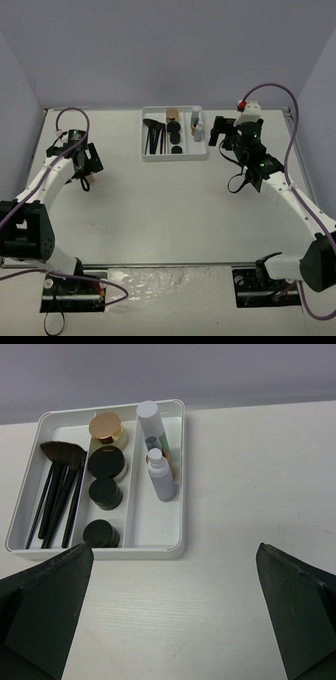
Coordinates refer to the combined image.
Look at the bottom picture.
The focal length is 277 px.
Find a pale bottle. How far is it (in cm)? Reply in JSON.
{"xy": [161, 476], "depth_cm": 37.0}
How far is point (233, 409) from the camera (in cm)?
49.6
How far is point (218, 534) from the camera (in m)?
0.405
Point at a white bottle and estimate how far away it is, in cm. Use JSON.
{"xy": [148, 418], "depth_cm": 36.2}
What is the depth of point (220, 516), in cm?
41.6
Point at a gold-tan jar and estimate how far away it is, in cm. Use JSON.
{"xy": [105, 427], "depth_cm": 46.2}
